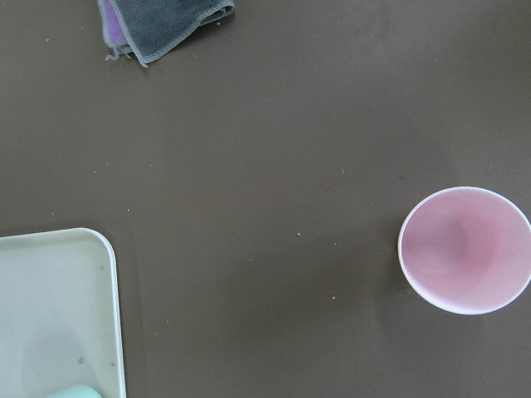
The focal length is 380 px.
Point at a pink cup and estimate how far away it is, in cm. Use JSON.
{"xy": [465, 238], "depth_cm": 30.1}
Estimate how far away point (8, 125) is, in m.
0.40
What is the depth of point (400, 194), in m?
0.32
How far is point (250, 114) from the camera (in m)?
0.35
